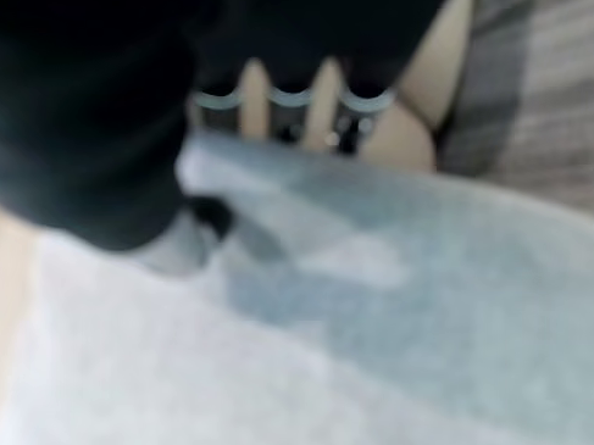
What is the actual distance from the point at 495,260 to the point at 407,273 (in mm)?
24

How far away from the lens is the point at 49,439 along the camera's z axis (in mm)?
127

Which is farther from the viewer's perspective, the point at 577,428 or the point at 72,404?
the point at 72,404

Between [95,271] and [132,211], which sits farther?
[95,271]

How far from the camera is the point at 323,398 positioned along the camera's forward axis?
107 millimetres

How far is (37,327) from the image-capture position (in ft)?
0.46

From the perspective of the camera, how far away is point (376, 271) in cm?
11.9

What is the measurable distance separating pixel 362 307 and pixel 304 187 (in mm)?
44

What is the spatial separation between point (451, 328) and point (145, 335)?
9.6cm

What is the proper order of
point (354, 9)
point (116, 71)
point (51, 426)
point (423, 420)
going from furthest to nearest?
point (51, 426) → point (423, 420) → point (354, 9) → point (116, 71)

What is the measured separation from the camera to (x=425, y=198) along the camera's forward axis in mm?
125

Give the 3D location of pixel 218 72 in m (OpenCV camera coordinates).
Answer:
(-0.019, -0.036, 0.094)

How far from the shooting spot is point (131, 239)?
0.224 feet

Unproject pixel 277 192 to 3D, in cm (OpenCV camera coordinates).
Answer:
(-0.7, -1.0, 13.1)

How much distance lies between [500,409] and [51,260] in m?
0.16

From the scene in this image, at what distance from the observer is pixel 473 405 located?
0.329 feet

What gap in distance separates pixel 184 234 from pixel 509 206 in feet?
0.31

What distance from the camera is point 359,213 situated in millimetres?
126

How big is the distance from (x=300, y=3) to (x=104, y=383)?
0.13m

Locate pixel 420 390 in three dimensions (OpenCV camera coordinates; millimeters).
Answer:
(32, 45, 103)

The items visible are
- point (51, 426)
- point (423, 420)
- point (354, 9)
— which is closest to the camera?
point (354, 9)

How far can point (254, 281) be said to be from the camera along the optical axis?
0.12 meters
